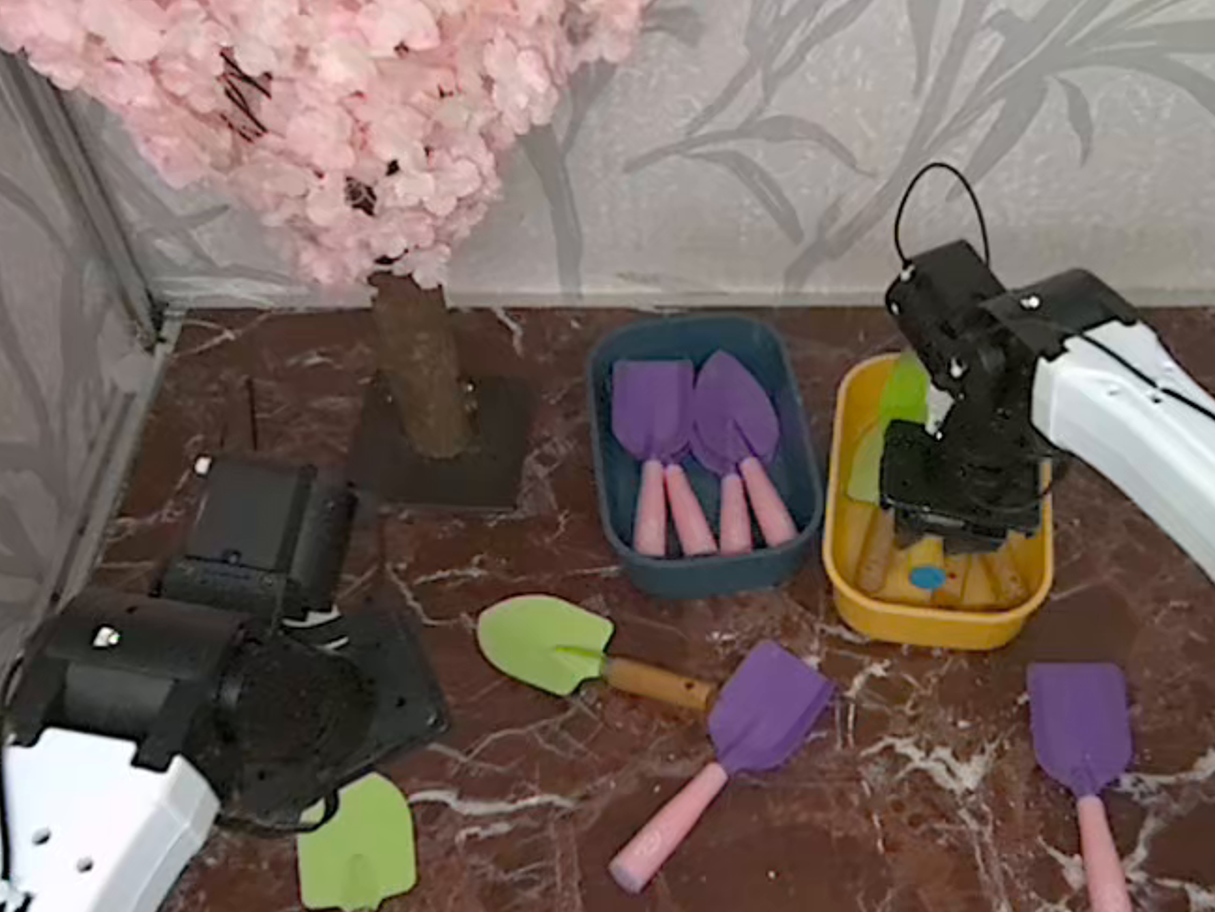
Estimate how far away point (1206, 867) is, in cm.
90.8
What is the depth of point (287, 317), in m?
1.24
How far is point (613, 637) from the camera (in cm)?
101.3
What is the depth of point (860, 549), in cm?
104.8
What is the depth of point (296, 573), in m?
0.58
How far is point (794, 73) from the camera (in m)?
1.10
